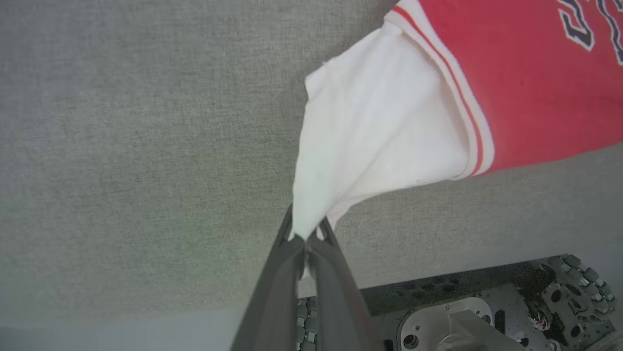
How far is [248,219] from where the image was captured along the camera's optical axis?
0.158 m

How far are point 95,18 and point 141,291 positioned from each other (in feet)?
0.583

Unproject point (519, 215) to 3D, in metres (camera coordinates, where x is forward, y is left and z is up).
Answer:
(0.186, -0.169, -0.038)

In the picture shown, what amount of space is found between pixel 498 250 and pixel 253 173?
0.676 feet

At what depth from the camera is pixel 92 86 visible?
14.0 cm

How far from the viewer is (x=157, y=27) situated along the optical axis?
13.6 cm

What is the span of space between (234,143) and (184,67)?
5.4 centimetres

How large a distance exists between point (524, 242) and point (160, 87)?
0.297m

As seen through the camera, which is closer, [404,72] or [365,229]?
[404,72]

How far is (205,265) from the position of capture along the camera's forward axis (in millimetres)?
164

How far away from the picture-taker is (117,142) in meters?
0.145

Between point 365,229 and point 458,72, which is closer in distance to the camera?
point 458,72

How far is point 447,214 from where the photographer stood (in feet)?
0.582

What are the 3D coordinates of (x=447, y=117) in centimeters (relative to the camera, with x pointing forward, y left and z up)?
(13.7, -8.0, 3.0)

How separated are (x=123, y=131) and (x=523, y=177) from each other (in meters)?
0.286

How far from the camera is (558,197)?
0.614 feet

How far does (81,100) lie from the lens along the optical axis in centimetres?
14.2

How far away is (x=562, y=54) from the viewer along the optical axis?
139mm

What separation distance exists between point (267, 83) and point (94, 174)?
12.5cm

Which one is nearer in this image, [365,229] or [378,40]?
[378,40]

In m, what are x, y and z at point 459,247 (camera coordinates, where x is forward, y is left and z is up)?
(0.186, -0.119, -0.063)
